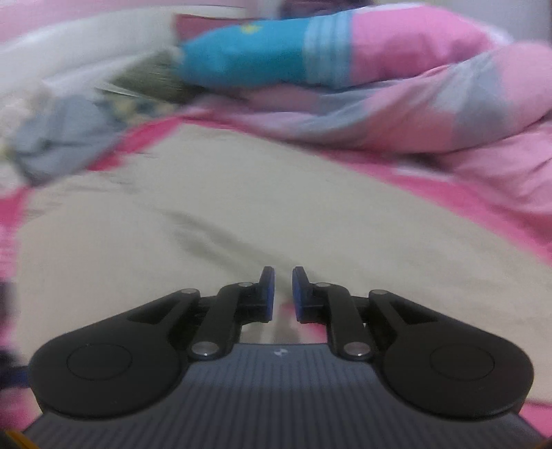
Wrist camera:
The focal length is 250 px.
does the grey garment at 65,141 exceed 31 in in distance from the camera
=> no
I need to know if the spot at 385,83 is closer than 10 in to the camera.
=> no
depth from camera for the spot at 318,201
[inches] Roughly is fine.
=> ~11 in
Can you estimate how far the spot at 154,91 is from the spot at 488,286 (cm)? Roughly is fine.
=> ~83 cm
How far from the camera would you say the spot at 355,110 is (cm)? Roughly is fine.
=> ~38 cm
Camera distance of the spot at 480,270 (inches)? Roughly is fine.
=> ~8 in
